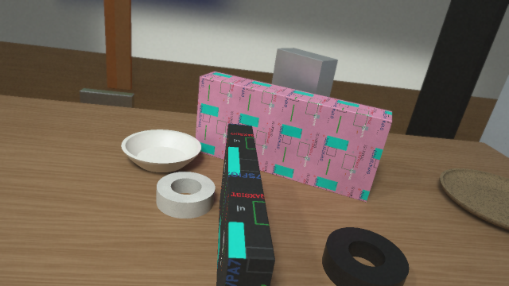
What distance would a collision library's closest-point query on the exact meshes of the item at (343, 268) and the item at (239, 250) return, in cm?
7.0 centimeters
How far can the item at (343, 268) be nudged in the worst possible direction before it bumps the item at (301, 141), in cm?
8.5 centimeters
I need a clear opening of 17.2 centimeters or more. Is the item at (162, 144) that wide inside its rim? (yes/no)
no
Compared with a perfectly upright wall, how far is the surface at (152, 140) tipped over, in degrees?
39°
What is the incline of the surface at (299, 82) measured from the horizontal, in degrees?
90°
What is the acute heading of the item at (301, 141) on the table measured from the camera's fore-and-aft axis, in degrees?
73°
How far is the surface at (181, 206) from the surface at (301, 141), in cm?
16.6 centimeters
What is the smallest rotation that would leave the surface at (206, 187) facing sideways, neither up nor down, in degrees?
90°
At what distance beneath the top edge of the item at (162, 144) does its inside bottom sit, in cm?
1.8 centimeters
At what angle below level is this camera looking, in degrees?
24°
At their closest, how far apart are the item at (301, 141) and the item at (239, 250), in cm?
8.4 centimeters
